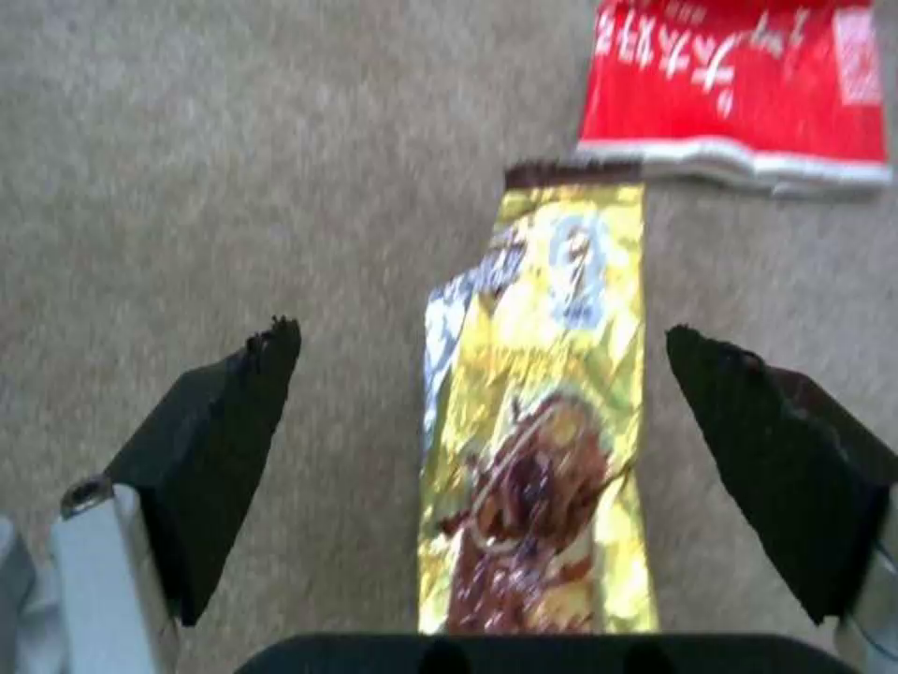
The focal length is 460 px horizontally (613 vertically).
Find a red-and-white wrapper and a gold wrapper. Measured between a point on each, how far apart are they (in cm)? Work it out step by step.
Red-and-white wrapper: at (744, 92), depth ≈ 23.2 cm
Gold wrapper: at (550, 357), depth ≈ 16.1 cm
Gap in the image plane ≈ 15.2 cm
Depth gap = 23.2 - 16.1 = 7.1 cm
Total distance = √(gap in the image plane² + depth gap²) = √(15.2² + 7.1²) = 16.8 cm
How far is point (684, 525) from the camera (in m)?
0.17
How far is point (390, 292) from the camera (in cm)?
18.4
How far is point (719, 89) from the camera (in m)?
0.23
